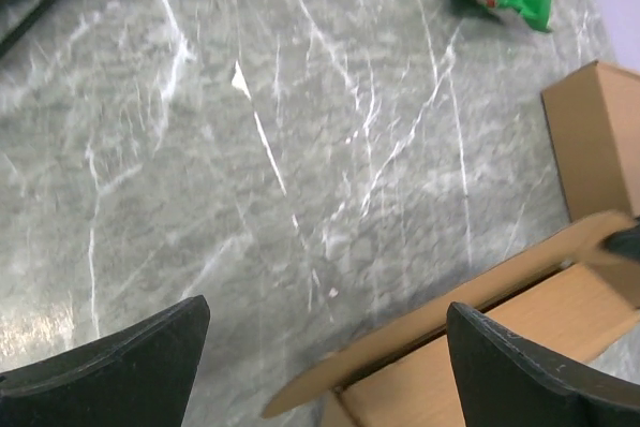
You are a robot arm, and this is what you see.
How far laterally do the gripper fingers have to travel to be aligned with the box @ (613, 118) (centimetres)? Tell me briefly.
My estimate is 28.4 centimetres right.
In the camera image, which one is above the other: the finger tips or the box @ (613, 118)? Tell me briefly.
The box @ (613, 118) appears above the finger tips in the camera image.
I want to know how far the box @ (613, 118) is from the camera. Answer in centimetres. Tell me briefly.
Somewhere near 43.0 centimetres.
